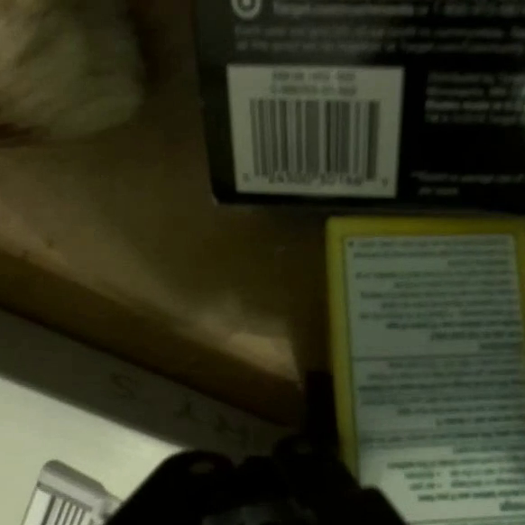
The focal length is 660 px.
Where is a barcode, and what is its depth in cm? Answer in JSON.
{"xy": [317, 115], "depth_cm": 13.2}
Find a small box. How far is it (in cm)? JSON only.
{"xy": [513, 106], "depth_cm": 12.8}
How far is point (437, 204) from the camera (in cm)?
14.1
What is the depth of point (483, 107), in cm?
12.8
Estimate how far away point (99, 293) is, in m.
0.176
